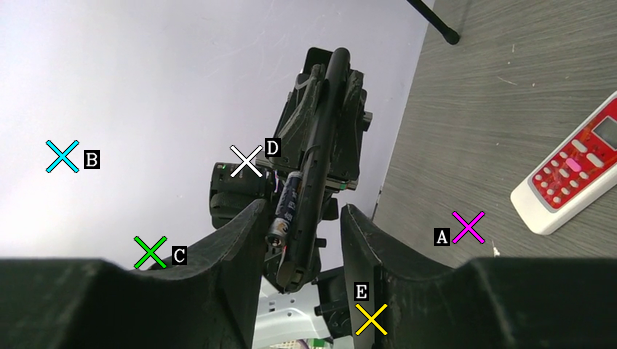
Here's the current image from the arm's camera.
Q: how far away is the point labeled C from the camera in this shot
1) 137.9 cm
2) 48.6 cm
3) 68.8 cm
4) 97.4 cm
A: 3
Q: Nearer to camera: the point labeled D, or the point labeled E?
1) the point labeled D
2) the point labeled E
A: 2
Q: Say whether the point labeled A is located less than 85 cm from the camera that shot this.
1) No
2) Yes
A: 2
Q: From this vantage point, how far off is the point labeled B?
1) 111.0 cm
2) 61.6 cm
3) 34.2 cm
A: 2
